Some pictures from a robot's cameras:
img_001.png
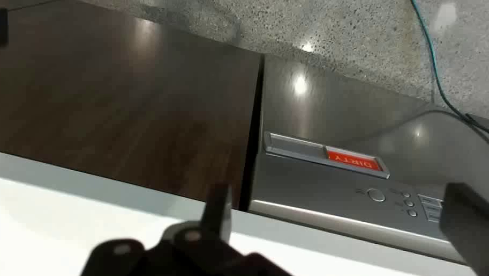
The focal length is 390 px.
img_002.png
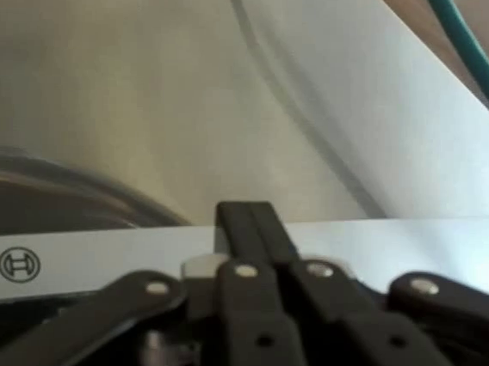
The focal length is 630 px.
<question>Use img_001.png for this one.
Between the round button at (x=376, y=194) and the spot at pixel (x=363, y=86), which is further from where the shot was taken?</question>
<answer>spot at pixel (x=363, y=86)</answer>
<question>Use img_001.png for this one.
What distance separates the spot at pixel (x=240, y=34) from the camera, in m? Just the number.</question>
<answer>1.143</answer>
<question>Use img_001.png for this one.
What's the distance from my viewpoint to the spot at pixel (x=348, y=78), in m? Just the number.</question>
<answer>1.069</answer>
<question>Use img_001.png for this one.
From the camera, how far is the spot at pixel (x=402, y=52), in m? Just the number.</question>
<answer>1.132</answer>
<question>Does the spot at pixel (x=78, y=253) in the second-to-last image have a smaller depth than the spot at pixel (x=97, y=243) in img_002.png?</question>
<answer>No.</answer>
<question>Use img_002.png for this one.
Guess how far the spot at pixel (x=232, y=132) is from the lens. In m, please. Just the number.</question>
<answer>0.271</answer>
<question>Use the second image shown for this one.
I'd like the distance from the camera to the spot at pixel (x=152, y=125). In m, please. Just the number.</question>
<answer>0.254</answer>
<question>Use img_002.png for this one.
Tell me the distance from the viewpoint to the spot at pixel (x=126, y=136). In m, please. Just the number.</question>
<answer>0.243</answer>
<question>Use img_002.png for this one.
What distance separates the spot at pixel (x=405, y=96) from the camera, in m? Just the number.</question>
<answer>0.347</answer>
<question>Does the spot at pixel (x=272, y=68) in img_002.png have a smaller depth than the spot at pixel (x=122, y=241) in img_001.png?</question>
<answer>No.</answer>
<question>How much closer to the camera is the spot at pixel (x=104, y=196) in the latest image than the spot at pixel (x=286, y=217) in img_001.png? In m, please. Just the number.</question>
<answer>0.192</answer>
